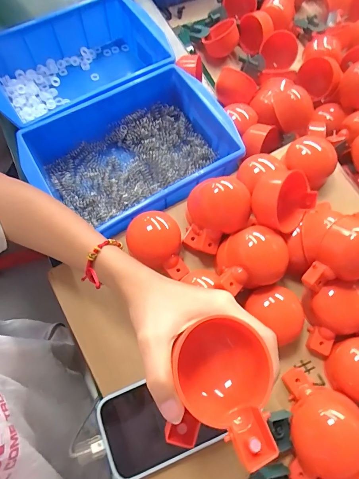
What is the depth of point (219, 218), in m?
0.305
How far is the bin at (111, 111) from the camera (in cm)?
40.8
